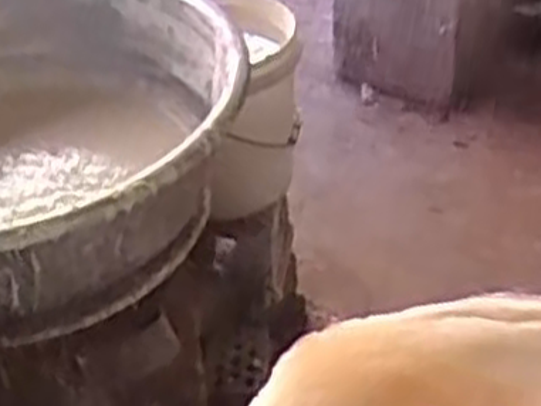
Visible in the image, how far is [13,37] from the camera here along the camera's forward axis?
144.4 cm

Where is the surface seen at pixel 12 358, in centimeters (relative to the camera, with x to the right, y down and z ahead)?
(-30.8, 18.6, 125.2)

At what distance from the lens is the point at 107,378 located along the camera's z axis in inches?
51.97

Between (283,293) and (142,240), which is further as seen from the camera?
(283,293)

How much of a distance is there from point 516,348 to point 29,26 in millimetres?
950

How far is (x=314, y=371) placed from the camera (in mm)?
659

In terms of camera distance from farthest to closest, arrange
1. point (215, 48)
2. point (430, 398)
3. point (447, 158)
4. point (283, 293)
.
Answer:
point (447, 158) > point (283, 293) > point (215, 48) > point (430, 398)

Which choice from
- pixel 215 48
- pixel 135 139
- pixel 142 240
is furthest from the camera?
pixel 135 139

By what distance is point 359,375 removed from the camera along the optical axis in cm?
66.3

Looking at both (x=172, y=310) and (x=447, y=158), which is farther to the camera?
(x=447, y=158)

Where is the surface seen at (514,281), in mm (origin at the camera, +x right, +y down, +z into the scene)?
(425, 137, 1877)

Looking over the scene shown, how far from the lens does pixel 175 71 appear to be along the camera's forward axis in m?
1.37

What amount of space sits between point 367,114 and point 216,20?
0.90 m

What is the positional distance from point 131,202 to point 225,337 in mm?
703

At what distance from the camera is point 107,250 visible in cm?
107.7

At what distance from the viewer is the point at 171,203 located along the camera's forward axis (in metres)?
1.08

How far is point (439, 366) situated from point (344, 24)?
1879 mm

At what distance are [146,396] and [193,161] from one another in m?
0.42

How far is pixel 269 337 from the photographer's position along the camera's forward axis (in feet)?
5.71

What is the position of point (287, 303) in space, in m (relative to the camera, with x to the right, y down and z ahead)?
(0.028, 0.167, 1.771)

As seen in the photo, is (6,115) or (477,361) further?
(6,115)

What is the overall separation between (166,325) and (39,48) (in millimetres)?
435

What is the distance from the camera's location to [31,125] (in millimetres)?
1485
